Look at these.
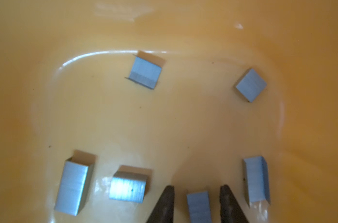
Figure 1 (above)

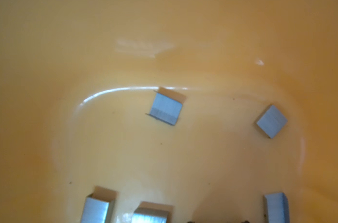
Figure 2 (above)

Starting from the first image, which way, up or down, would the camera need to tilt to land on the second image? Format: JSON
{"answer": "up"}
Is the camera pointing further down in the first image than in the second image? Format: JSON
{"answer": "yes"}
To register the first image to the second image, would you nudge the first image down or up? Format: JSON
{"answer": "down"}
